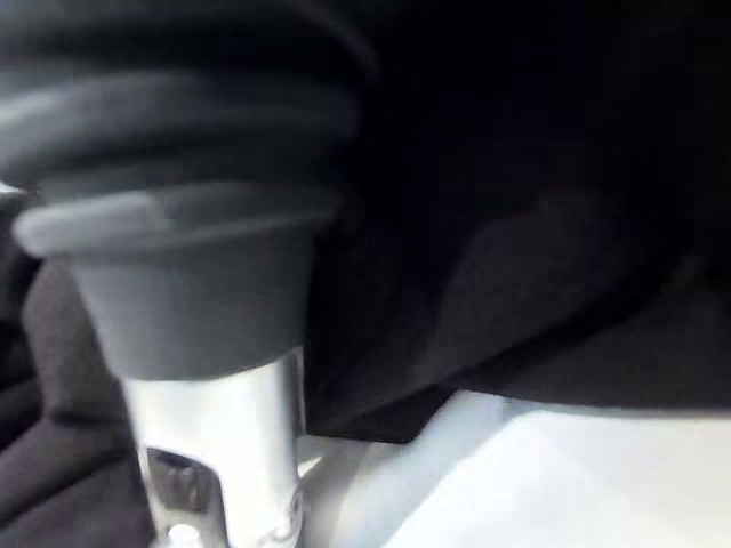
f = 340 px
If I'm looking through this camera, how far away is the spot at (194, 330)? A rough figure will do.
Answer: Depth: 2 inches.
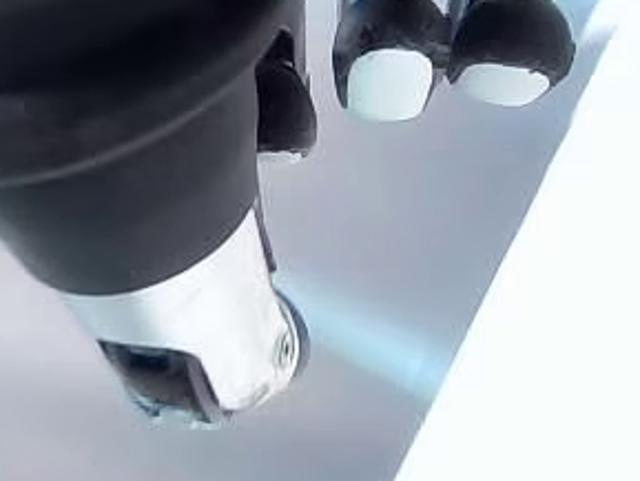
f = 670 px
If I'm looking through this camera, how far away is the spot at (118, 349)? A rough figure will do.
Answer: Depth: 3 inches.
